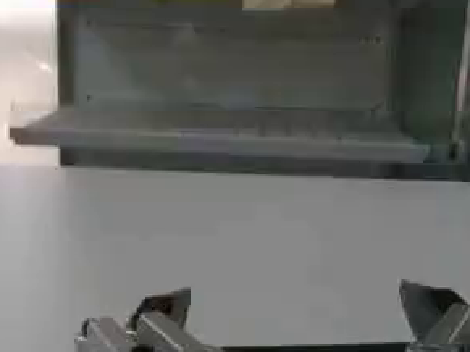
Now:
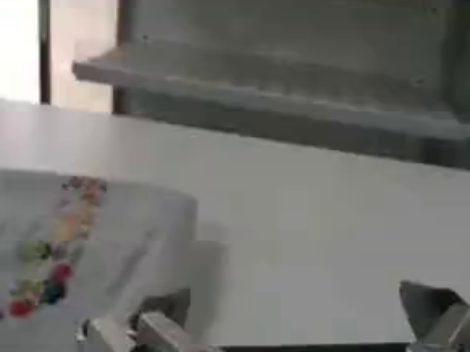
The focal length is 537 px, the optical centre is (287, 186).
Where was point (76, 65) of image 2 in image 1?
[14, 130]
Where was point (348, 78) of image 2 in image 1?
[299, 114]
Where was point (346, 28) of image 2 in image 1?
[292, 66]
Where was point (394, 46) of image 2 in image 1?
[342, 78]
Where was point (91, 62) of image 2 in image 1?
[31, 125]
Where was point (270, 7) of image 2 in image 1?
[213, 53]
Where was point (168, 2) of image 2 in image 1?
[109, 60]
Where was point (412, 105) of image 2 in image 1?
[366, 133]
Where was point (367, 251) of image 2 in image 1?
[320, 271]
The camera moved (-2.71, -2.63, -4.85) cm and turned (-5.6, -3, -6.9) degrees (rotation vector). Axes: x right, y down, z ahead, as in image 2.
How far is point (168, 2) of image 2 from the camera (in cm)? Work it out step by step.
Match in image 1: (109, 60)
Lens distortion: small
With the camera's turn undone = (109, 60) rotated by (5.6, 3, 6.9) degrees = (155, -14)
Disparity in y = -14 - 2 = -16 px
Pixels from centre = -14 - 186 = -200 px
Depth = (focal length * move down - pixels from centre * move ahead) / disparity = (537 * (-2.63) - (-200) * (-4.85)) / (-16) = (-1412.31 - 970) / (-16) = -2382.31 / (-16) = 148.9 cm
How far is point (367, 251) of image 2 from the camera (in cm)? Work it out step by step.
Match in image 1: (320, 271)
Lens distortion: small
With the camera's turn undone = (320, 271) rotated by (5.6, 3, 6.9) degrees = (341, 223)
Disparity in y = 223 - 251 = -28 px
Pixels from centre = 223 - 186 = 37 px
Depth = (focal length * move down - pixels from centre * move ahead) / disparity = (537 * (-2.63) - 37 * (-4.85)) / (-28) = (-1412.31 - (-179.45)) / (-28) = -1232.86 / (-28) = 44.0 cm
